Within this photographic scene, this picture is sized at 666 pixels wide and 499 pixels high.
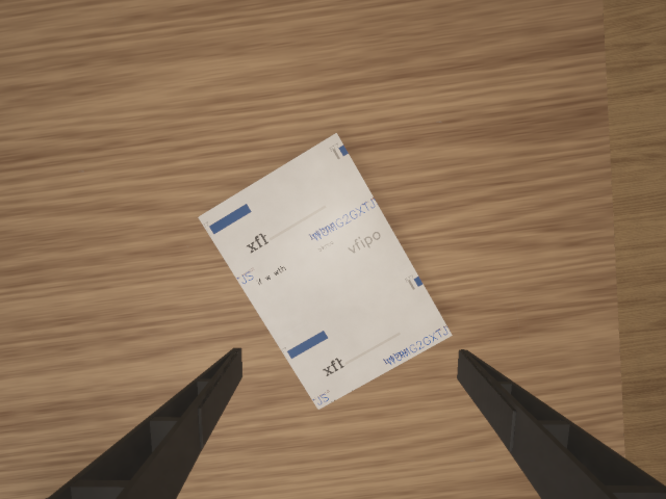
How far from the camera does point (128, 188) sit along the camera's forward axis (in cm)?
25.3

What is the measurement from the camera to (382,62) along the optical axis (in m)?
0.24

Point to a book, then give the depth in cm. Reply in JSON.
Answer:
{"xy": [326, 272], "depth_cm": 24.8}

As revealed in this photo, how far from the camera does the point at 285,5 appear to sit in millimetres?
239

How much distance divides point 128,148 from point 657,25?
1.45m

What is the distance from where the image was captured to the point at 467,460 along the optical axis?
272mm

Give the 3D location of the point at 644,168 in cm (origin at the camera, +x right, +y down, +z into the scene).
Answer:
(98.3, -25.4, 93.0)

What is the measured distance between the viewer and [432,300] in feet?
0.82

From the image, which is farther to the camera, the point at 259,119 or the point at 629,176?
the point at 629,176

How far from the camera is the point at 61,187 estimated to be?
0.25m

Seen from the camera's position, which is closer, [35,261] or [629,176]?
[35,261]

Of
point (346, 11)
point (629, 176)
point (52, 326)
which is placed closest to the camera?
point (346, 11)

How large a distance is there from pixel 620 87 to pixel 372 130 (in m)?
1.15

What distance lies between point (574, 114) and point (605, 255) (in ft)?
0.40

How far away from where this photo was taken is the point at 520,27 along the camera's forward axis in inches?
9.41

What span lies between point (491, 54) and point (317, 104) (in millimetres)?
148

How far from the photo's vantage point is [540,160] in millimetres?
248

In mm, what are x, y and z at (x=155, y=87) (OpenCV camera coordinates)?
(-148, -135, 245)
